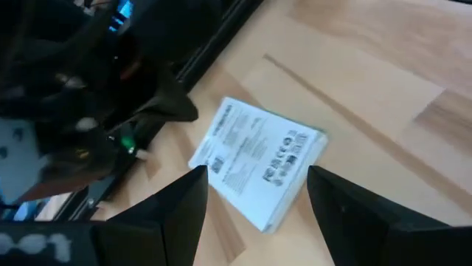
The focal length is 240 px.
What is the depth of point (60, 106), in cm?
13.0
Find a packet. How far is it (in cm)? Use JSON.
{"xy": [257, 159], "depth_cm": 22.6}
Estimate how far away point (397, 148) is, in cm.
16.1
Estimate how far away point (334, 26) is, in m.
0.237
